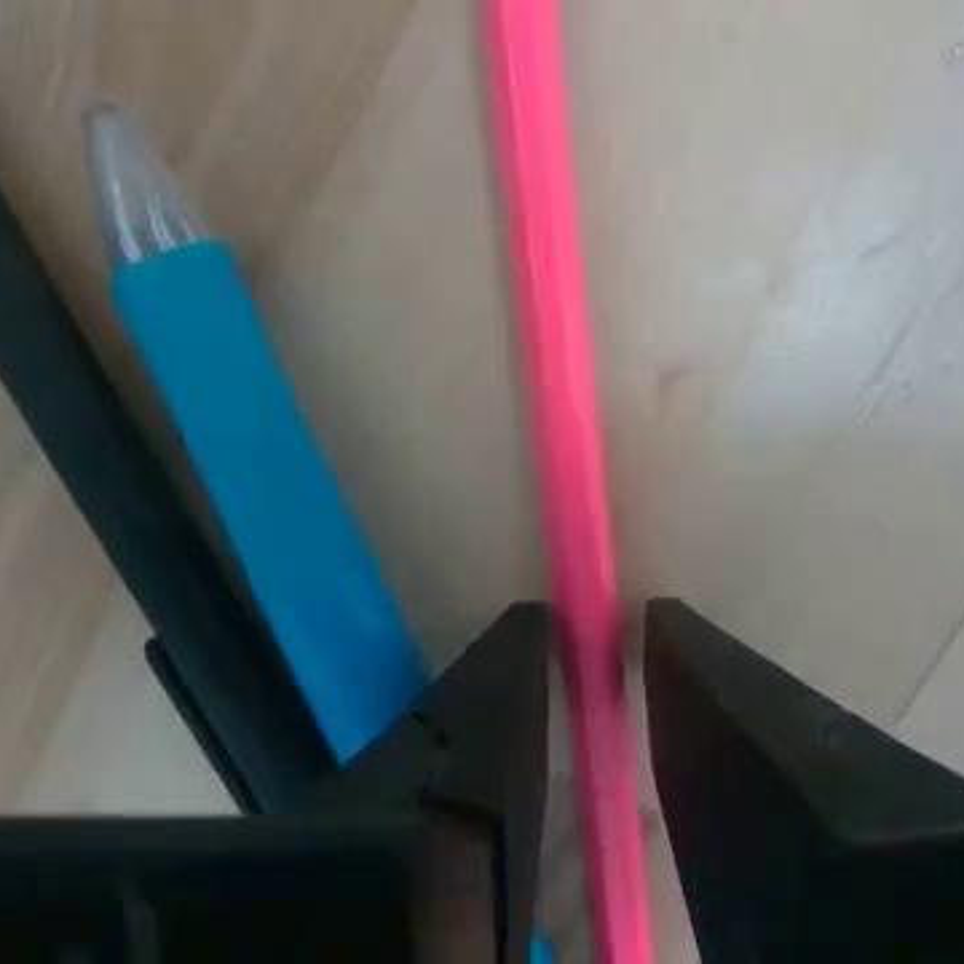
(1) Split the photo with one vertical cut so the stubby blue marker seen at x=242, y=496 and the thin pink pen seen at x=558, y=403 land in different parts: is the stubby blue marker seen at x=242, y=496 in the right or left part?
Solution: left
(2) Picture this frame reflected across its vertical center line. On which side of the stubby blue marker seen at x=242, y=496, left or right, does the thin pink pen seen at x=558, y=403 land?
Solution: left
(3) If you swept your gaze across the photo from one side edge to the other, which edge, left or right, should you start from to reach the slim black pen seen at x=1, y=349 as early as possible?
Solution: left
